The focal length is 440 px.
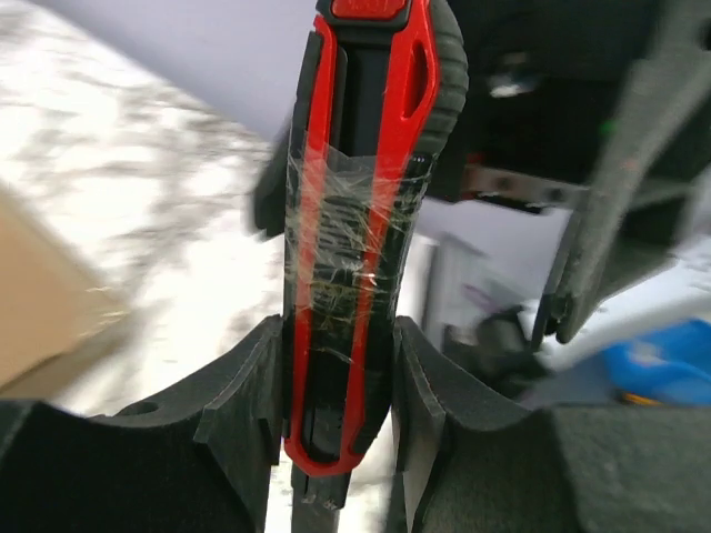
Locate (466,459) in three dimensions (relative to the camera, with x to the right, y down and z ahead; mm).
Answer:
(12, 20, 47)

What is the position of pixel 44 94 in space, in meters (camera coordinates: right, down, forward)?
(-0.384, -0.216, 0.526)

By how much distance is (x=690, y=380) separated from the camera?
627mm

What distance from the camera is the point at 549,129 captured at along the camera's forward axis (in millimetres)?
161

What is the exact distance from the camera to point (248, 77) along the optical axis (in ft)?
2.150

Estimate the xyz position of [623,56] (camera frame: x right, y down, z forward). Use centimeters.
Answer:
(8.2, -6.7, 13.4)

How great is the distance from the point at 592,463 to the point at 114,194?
0.554 meters

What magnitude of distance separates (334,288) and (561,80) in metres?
0.109

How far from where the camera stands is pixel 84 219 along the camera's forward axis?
1.486 ft

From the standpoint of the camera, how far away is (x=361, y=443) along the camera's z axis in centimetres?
13.2

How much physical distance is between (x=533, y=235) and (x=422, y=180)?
69.5 cm

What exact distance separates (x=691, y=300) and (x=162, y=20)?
74.6cm

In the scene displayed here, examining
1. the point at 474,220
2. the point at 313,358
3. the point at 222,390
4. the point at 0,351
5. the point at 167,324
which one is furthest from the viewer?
the point at 474,220

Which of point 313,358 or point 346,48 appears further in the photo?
point 313,358

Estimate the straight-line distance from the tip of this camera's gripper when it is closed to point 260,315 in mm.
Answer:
357

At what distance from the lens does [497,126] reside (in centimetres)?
16.9

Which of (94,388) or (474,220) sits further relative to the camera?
(474,220)

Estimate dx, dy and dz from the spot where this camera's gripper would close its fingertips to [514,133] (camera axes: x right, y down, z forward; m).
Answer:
(0.067, -0.072, 0.018)

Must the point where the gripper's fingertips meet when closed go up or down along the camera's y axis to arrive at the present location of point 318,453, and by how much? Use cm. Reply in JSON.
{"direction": "down", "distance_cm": 3.8}

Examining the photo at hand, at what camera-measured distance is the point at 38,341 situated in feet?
1.011

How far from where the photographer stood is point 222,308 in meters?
0.471

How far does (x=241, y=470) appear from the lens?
82mm

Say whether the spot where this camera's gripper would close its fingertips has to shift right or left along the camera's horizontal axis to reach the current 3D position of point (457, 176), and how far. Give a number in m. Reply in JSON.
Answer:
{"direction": "right", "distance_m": 0.046}

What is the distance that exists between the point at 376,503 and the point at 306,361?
1.182 ft

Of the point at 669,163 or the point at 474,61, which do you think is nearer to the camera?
the point at 669,163

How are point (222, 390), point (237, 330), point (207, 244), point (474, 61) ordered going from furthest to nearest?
point (207, 244)
point (237, 330)
point (474, 61)
point (222, 390)

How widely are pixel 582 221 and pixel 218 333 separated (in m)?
0.407
